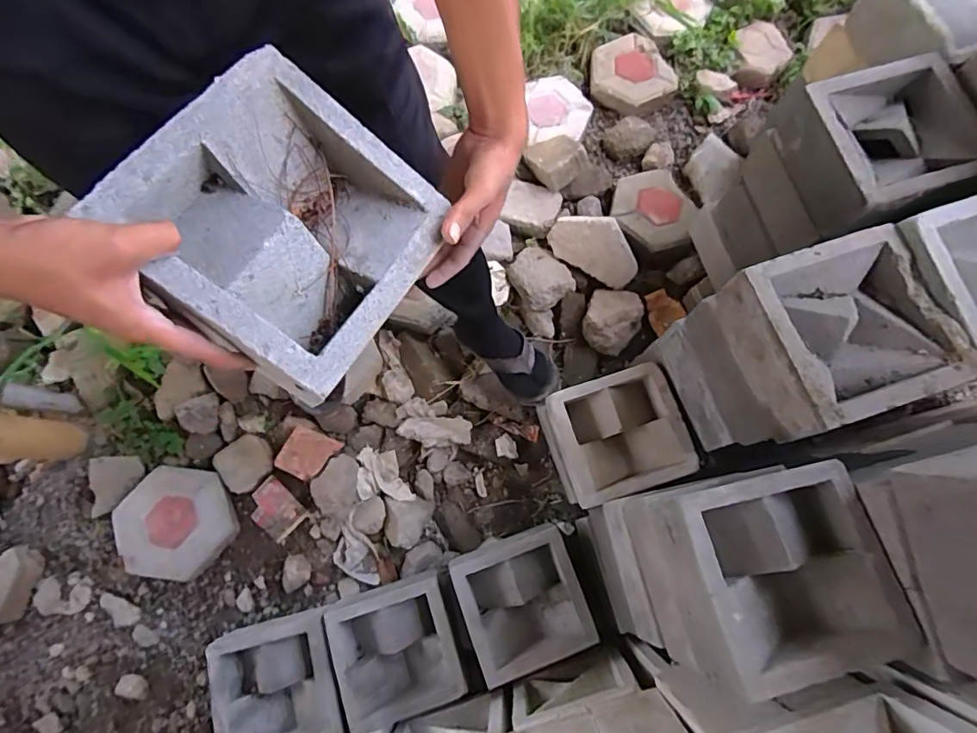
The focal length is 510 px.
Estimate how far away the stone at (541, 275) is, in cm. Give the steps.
Edge pixels: (519, 252), (558, 302)
True size ≈ 14.0 cm
Apparent size = √((558 − 519)² + (302 − 252)²) = 63 px
Distance from the camera = focal length × true size / apparent size = 510 × 14.0 / 63 = 113.3 cm
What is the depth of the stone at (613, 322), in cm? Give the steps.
Edge pixels: (613, 290), (614, 356)
True size ≈ 14.2 cm
Apparent size = √((614 − 613)² + (356 − 290)²) = 66 px
Distance from the camera = focal length × true size / apparent size = 510 × 14.2 / 66 = 109.7 cm
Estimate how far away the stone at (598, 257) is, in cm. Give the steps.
Edge pixels: (555, 222), (638, 270)
True size ≈ 20.0 cm
Apparent size = √((638 − 555)² + (270 − 222)²) = 96 px
Distance from the camera = focal length × true size / apparent size = 510 × 20.0 / 96 = 106.2 cm
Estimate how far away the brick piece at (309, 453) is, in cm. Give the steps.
Edge pixels: (293, 429), (339, 451)
True size ≈ 10.3 cm
Apparent size = √((339 − 293)² + (451 − 429)²) = 51 px
Distance from the camera = focal length × true size / apparent size = 510 × 10.3 / 51 = 103.0 cm
